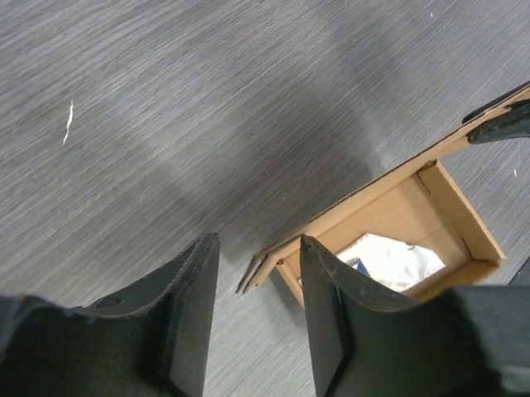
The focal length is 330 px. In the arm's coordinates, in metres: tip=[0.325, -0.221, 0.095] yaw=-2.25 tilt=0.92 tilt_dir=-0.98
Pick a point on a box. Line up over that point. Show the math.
Box: pixel (415, 204)
Going straight down, the gripper lands at: (215, 224)
Gap right in the image ≈ 0.142 m
Gap up in the image ≈ 0.013 m
Image right, in the arm's axes = (cos(yaw), sin(yaw)) = (cos(-2.25), sin(-2.25)) = (-0.628, -0.778)
Image up, in the arm's axes = (-sin(yaw), cos(yaw)) = (0.778, -0.628)
Move = gap right * image right + gap up * image up = 0.142 * (-0.628, -0.778) + 0.013 * (0.778, -0.628) = (-0.079, -0.119) m
Goal = tip + move = (0.325, -0.221) + (-0.079, -0.119) = (0.246, -0.340) m
Distance to move = sqrt((-0.079)^2 + (-0.119)^2) = 0.143 m
Lined up before moving (within 0.02 m)? 0.143 >= 0.02, so no
